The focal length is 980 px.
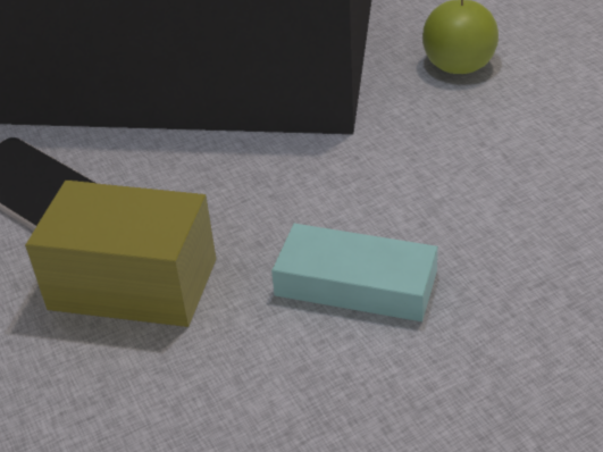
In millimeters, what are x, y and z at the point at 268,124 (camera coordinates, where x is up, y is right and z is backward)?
(102, -33, -990)

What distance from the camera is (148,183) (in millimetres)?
946

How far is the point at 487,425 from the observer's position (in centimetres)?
71.1

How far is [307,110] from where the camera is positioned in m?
0.973

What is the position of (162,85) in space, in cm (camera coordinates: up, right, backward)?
(13.8, -13.6, -97.5)

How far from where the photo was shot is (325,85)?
3.119ft

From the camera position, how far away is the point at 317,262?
0.806 m

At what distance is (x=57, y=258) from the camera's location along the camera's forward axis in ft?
2.557

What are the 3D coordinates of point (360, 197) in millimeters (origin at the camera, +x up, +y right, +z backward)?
(27, 55, -912)

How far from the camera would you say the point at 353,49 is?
94.8 centimetres

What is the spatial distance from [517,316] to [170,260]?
28.1 cm

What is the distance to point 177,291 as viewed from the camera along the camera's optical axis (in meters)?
0.775

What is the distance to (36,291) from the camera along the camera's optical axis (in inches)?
33.26
